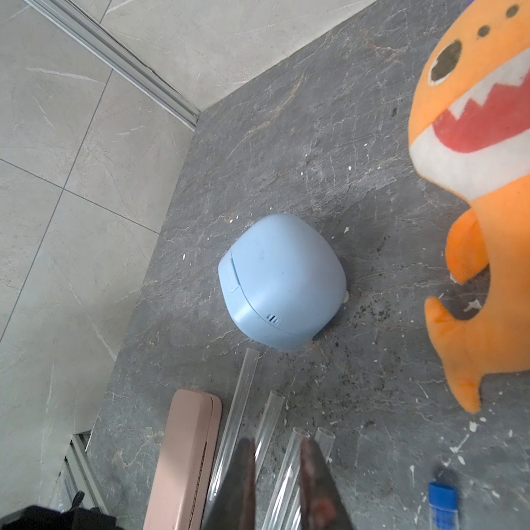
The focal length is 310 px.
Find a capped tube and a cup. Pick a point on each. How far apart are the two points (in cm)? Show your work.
Capped tube: at (444, 526), depth ≈ 18.2 cm
Cup: at (281, 282), depth ≈ 22.7 cm
Offset in the image plane ≈ 16.4 cm
Depth offset = 22.7 - 18.2 = 4.5 cm
Straight-line distance = √(offset in the image plane² + depth offset²) = √(16.4² + 4.5²) = 17.0 cm
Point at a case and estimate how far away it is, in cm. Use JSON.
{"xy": [182, 454], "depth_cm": 33.7}
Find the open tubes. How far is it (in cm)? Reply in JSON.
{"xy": [239, 406], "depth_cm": 33.8}
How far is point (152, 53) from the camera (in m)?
0.630
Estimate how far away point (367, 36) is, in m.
0.379
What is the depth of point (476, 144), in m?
0.168
